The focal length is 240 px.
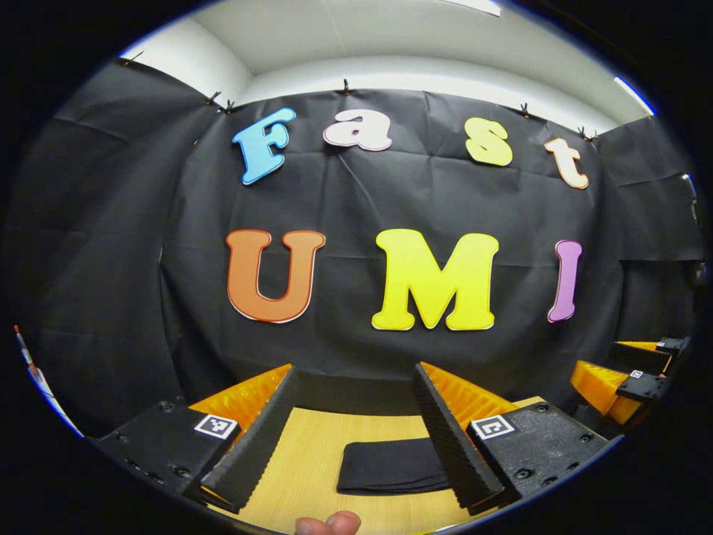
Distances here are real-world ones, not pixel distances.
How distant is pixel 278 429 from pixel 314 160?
2.520 ft

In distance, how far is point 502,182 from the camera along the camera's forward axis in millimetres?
605

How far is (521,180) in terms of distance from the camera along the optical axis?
598 mm

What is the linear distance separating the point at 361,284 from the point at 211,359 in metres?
0.574

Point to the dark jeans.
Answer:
[389, 466]

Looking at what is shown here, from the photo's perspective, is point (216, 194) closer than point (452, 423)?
No

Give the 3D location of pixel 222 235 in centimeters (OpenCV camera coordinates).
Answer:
(-43.0, -11.7, 67.2)

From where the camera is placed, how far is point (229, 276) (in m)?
0.650

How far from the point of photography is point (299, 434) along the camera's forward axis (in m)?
0.460

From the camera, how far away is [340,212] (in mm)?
651

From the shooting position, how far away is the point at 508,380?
535 mm

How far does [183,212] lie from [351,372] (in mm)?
789

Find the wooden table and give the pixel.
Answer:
[305,461]

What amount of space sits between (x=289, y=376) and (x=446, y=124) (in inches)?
35.80

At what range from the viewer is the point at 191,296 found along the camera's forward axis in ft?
2.024

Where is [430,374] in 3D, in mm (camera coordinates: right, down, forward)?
(44, 72, 123)

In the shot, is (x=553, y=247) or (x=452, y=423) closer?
(x=452, y=423)

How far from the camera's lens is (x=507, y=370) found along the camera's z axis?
538 mm
